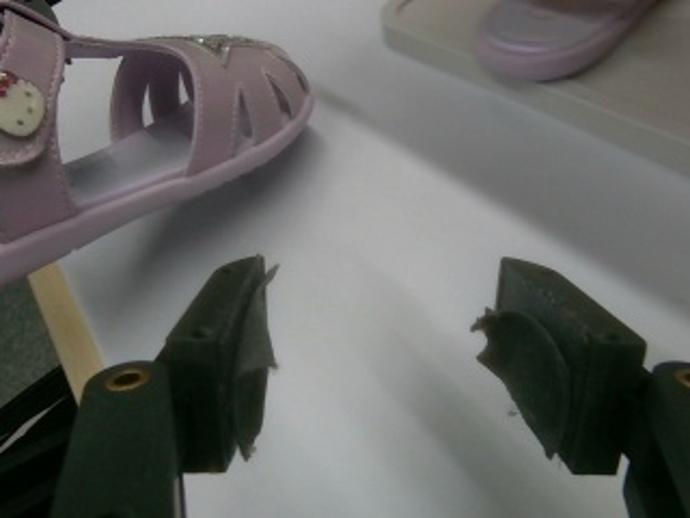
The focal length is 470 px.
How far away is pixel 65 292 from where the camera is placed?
0.691ft

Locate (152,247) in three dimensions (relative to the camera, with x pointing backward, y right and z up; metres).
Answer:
(-0.211, -0.088, 0.005)

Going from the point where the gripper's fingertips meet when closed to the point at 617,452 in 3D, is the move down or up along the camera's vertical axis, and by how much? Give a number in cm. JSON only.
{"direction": "down", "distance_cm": 2.3}

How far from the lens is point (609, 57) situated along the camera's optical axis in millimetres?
196

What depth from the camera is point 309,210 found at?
0.199 metres

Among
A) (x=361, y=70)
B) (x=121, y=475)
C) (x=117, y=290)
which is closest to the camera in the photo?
(x=121, y=475)

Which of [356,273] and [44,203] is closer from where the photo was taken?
[44,203]

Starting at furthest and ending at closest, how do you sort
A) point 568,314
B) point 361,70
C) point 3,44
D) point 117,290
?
point 361,70, point 117,290, point 3,44, point 568,314

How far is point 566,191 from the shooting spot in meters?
0.172

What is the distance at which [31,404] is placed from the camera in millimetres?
416

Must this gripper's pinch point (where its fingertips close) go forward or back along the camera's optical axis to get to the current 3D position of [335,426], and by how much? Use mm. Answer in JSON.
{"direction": "forward", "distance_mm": 32}

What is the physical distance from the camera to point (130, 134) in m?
0.189

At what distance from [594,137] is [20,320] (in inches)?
52.08

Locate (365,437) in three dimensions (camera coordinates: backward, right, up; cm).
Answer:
(-14.1, 0.6, -5.3)

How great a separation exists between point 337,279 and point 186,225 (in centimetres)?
8.2

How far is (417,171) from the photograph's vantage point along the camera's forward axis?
196mm

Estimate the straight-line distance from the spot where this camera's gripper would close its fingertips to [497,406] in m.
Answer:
0.057

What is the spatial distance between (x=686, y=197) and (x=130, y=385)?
0.177 metres

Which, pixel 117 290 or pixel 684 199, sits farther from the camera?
pixel 117 290

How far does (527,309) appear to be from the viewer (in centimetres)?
8.4

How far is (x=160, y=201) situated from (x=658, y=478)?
0.150m

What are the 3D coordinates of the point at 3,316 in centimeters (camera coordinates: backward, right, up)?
(-115.7, -86.0, -14.4)

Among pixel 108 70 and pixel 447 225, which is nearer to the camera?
pixel 447 225

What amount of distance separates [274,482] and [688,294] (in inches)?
5.35

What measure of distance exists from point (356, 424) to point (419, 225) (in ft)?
0.253

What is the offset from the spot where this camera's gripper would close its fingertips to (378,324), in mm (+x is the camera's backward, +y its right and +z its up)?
(-48, 4, -16)

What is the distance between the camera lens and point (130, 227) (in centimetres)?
22.2
